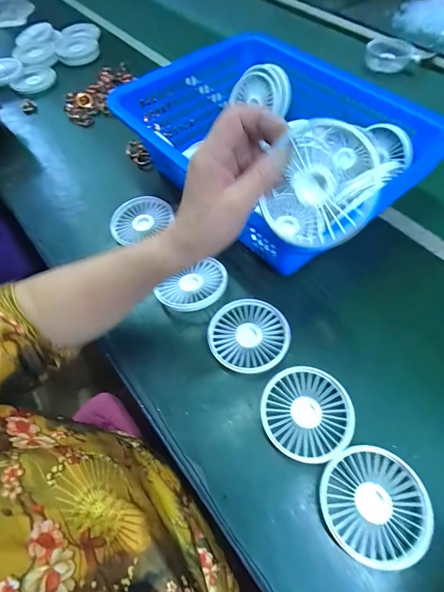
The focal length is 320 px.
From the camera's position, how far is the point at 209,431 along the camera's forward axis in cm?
33.5

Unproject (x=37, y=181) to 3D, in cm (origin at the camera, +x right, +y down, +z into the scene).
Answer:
(-30.1, -18.8, 52.8)

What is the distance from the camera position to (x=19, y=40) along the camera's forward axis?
727 millimetres

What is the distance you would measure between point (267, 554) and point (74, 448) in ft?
0.62

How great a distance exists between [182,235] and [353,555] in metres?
0.30

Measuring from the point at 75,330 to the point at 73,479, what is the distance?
14.0 centimetres

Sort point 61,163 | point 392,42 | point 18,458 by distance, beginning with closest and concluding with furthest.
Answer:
point 18,458 → point 61,163 → point 392,42

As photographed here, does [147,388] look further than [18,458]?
Yes

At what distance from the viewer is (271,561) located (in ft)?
0.91

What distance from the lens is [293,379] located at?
0.34m

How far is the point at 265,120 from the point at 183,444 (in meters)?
0.30

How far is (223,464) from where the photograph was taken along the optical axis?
1.036ft

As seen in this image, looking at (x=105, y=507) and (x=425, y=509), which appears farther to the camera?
(x=425, y=509)

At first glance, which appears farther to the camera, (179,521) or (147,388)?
(147,388)

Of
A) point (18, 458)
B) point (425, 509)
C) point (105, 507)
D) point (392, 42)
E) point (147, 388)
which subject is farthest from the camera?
point (392, 42)

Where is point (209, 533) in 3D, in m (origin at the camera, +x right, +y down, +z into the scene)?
(-0.014, 0.257, 0.350)

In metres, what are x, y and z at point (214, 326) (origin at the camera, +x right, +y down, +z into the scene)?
(-0.009, 0.036, 0.379)

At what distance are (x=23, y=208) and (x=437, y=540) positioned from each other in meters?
0.65

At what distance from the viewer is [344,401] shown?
0.33 meters

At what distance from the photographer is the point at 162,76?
0.48 meters

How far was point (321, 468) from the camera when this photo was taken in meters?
0.30

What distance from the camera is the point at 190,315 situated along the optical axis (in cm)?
40.1

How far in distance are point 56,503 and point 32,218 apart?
0.42 metres
